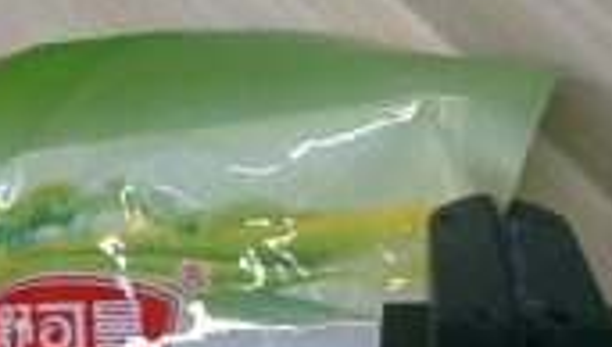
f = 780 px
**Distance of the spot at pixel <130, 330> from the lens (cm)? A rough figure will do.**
13

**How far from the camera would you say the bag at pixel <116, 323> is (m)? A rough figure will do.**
0.13

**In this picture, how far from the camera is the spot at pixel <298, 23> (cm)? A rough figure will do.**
15

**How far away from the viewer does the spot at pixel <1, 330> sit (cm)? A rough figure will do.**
14

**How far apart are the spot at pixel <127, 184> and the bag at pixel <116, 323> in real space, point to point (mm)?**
24

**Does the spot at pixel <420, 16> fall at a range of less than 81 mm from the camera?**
No.

